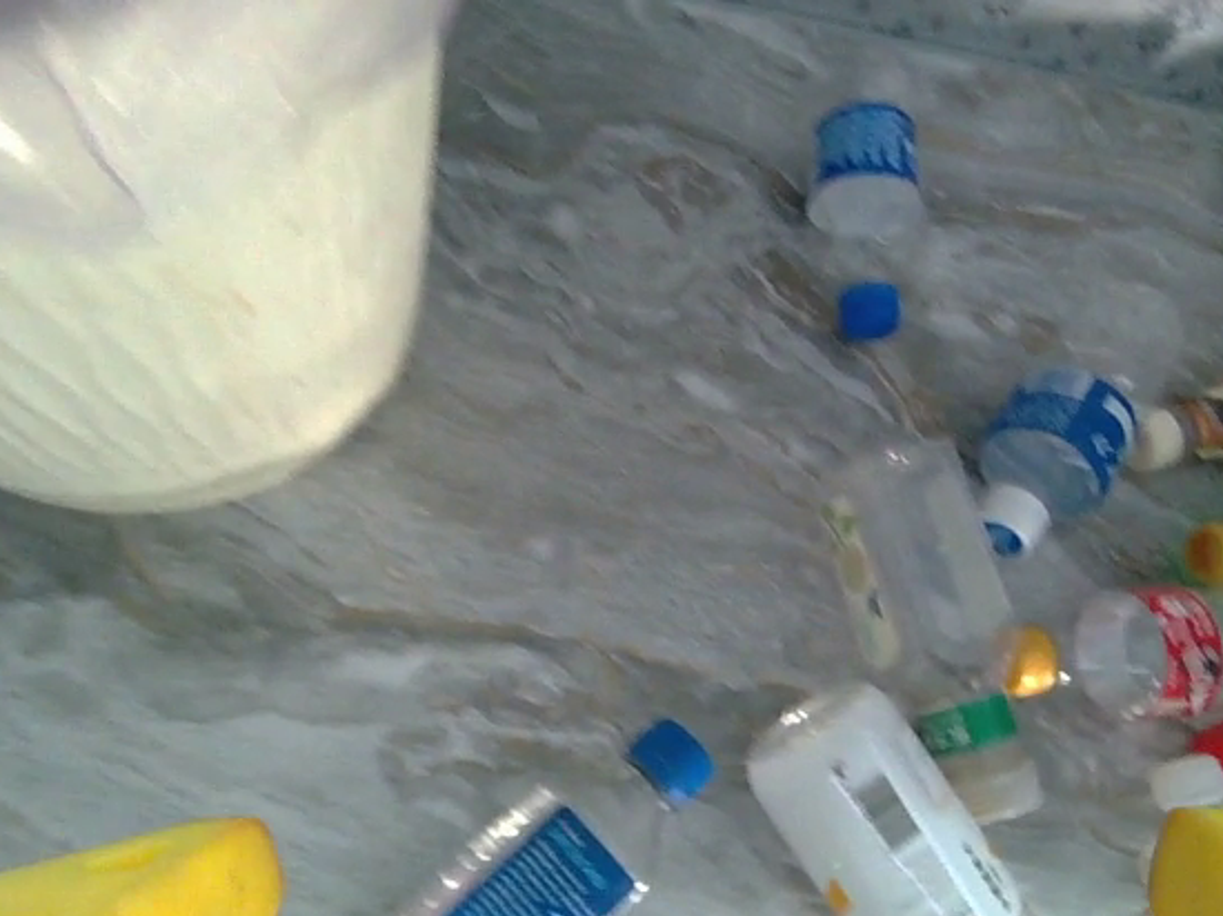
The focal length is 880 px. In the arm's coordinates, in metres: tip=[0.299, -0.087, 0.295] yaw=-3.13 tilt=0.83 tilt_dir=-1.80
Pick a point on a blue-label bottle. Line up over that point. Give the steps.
Blue-label bottle: pixel (501, 912)
Where the gripper would land: (543, 859)
Gap right in the image ≈ -0.013 m
Gap up in the image ≈ -0.017 m
Image right, in the arm's axes = (cos(yaw), sin(yaw)) = (cos(-3.13), sin(-3.13)) = (-1.000, -0.012)
Image up, in the arm's axes = (-sin(yaw), cos(yaw)) = (0.012, -1.000)
Move = gap right × image right + gap up × image up = -0.013 × (-1.000, -0.012) + (-0.017) × (0.012, -1.000) = (0.013, 0.017) m
Goal = tip + move = (0.299, -0.087) + (0.013, 0.017) = (0.312, -0.070) m
Length of the move = √(0.013² + 0.017²) = 0.021 m
Lined up to begin with (within 0.02 m)? 0.021 ≥ 0.02, so no
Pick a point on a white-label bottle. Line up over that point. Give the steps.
White-label bottle: pixel (888, 857)
Where the gripper would land: (543, 859)
Gap right in the image ≈ 0.123 m
Gap up in the image ≈ 0.002 m
Image right, in the arm's axes = (cos(yaw), sin(yaw)) = (cos(-3.13), sin(-3.13)) = (-1.000, -0.012)
Image up, in the arm's axes = (-sin(yaw), cos(yaw)) = (0.012, -1.000)
Move = gap right × image right + gap up × image up = 0.123 × (-1.000, -0.012) + 0.002 × (0.012, -1.000) = (-0.123, -0.003) m
Goal = tip + move = (0.299, -0.087) + (-0.123, -0.003) = (0.176, -0.090) m
Length of the move = √((-0.123)² + (-0.003)²) = 0.123 m
Lined up to begin with (within 0.02 m)? 0.123 ≥ 0.02, so no
